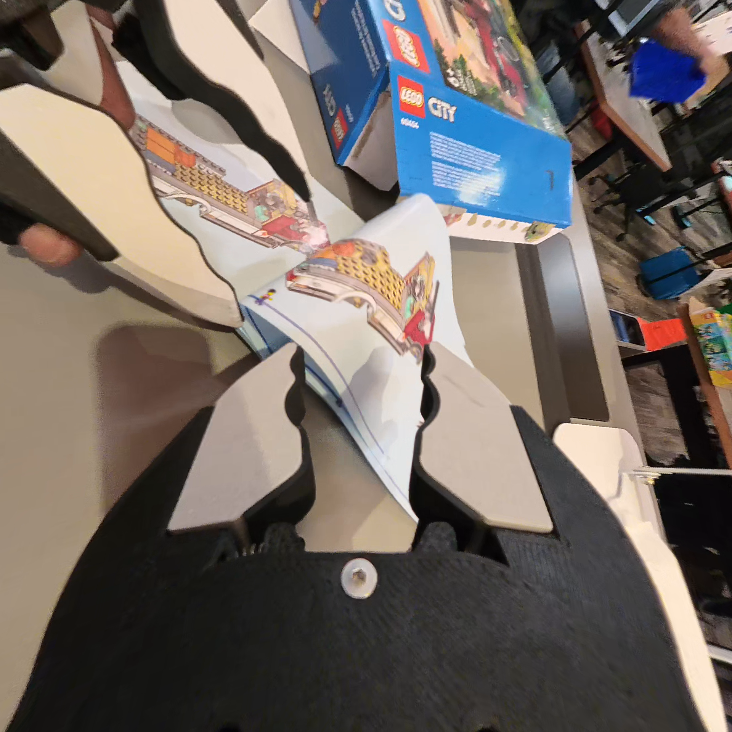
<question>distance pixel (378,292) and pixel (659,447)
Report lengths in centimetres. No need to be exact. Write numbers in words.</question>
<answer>Three hundred fifteen centimetres</answer>
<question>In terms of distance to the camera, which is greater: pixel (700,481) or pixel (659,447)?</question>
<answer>Pixel (659,447)</answer>
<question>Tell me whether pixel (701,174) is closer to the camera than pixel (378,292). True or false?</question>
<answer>False</answer>
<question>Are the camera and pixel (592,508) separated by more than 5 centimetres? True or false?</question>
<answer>True</answer>
